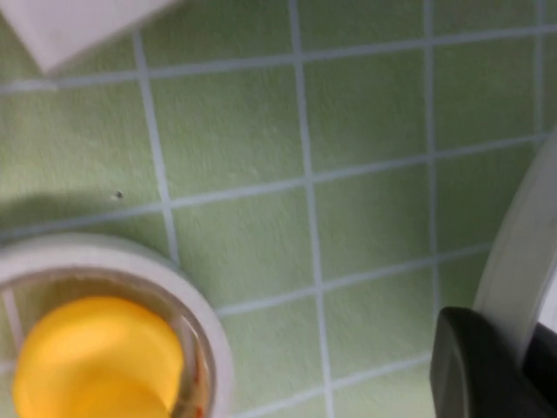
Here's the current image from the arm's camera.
Between the spot at (551,242) and the spot at (180,263), which is further from where the shot was taken?
The spot at (180,263)

Between the spot at (365,340) and the yellow cap at (97,357), which is further from where the shot was taken?
The spot at (365,340)

Between the spot at (78,178) and the spot at (471,20), which is further from where the shot was taken?
The spot at (471,20)

So how far is the yellow cap at (97,357) from the spot at (284,162)? Answer in inches.
3.7 in

How far is the spot at (202,84) from where the picture was taken? Answer in inches.
7.5 in

Guess how far the spot at (284,162) is from the lens. Answer in inches.
7.9 in

Find the distance between the spot at (365,340) and the spot at (180,263). Answer in inches.
3.7 in

